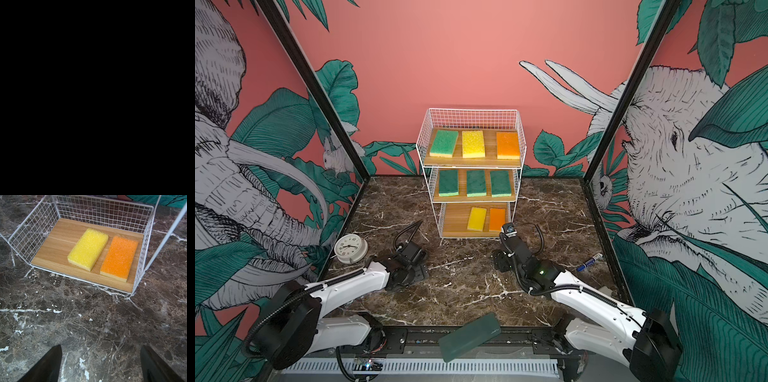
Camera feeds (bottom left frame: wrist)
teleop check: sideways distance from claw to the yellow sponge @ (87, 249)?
It's 29 millimeters to the left.
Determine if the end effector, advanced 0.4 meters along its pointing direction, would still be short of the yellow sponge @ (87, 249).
Nope.
